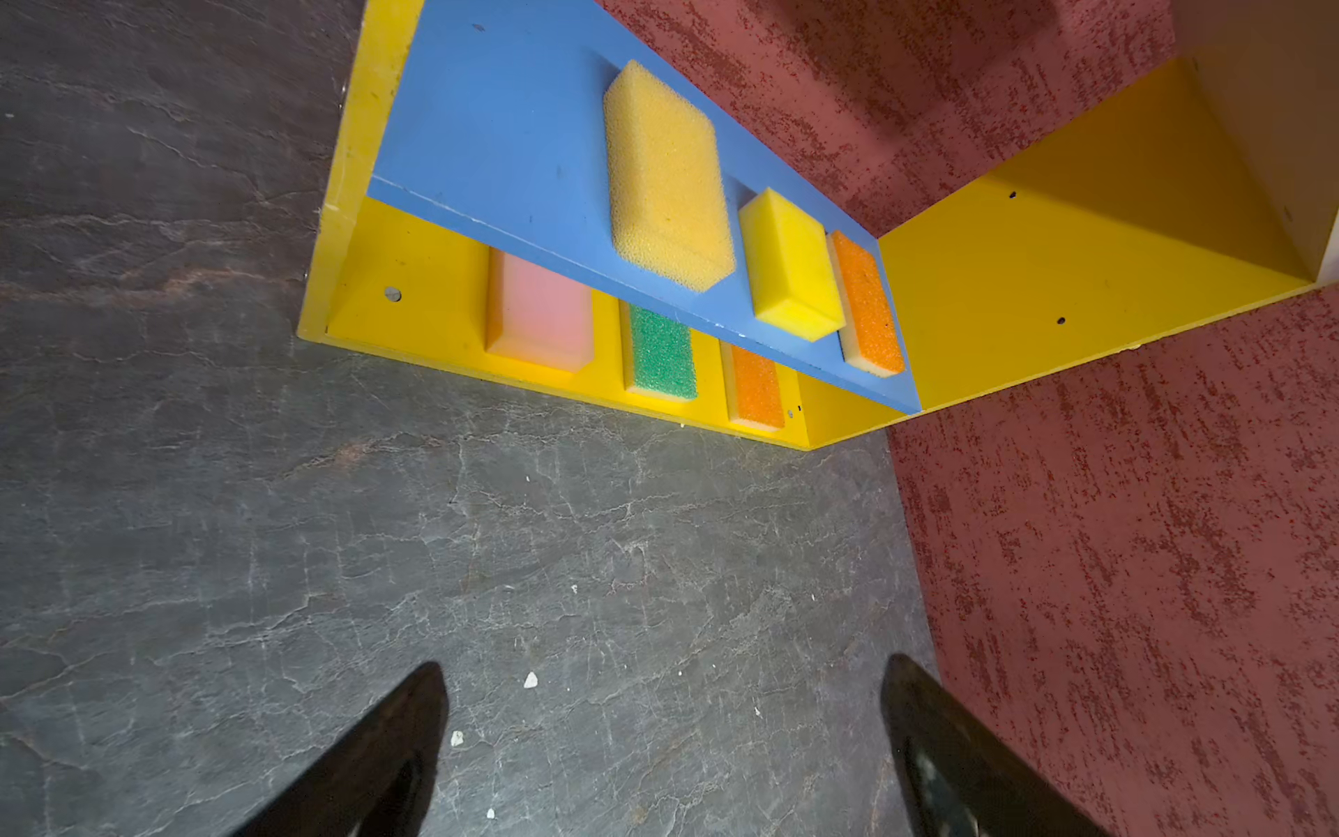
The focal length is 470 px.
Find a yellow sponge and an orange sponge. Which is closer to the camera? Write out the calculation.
Yellow sponge: at (667, 193), depth: about 25.3 cm
Orange sponge: at (872, 350), depth: about 39.6 cm
Compare the depths: 25.3 < 39.6
Answer: yellow sponge
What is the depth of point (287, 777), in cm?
21.7
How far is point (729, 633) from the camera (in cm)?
41.8
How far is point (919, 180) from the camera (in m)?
0.617
